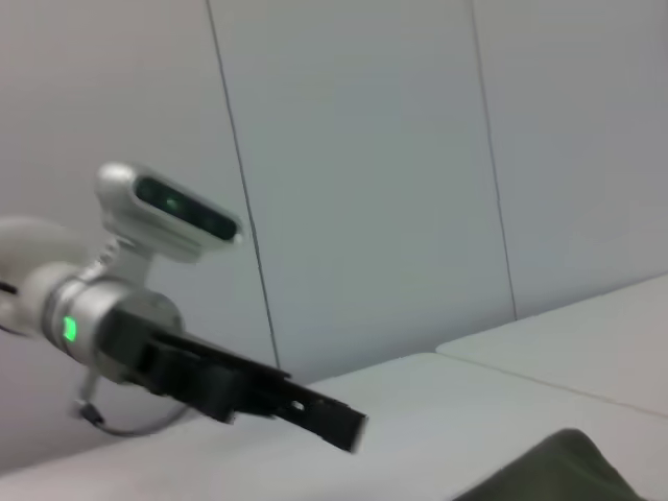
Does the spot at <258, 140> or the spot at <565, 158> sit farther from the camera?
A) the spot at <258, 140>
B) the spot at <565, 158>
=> B) the spot at <565, 158>
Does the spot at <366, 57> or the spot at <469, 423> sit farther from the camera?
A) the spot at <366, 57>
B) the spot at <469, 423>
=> A) the spot at <366, 57>
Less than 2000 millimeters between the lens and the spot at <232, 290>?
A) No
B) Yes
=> B) Yes
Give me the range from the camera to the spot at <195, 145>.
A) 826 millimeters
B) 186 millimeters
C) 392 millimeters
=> A) 826 millimeters
